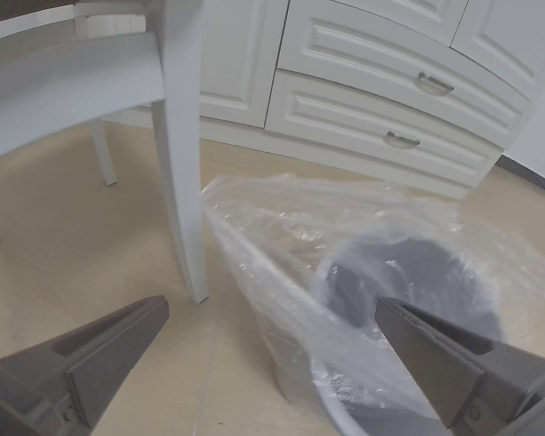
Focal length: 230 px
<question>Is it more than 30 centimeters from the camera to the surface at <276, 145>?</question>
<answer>yep</answer>
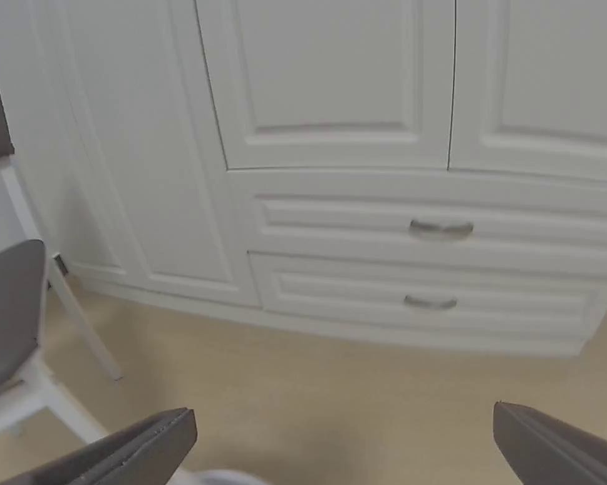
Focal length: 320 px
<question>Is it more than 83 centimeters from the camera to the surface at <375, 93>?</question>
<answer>nope</answer>
